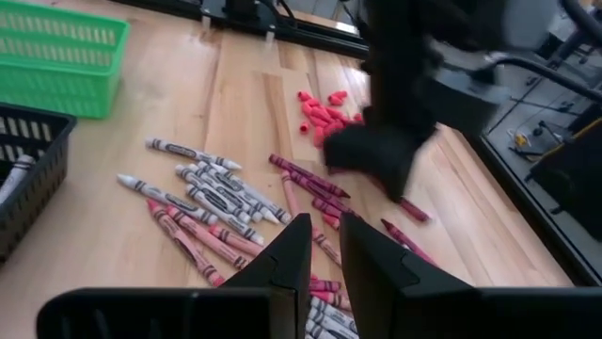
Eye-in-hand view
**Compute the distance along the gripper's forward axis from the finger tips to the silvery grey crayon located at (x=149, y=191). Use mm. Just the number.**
127

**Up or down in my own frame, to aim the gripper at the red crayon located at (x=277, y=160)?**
down

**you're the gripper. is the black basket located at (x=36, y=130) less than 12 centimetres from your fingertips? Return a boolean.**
False

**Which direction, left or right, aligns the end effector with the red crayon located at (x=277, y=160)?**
left

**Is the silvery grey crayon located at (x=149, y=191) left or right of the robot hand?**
left

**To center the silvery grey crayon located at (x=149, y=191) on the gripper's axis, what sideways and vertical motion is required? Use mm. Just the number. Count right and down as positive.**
[-133, 45]

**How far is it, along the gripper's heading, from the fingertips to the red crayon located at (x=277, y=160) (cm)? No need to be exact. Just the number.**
20

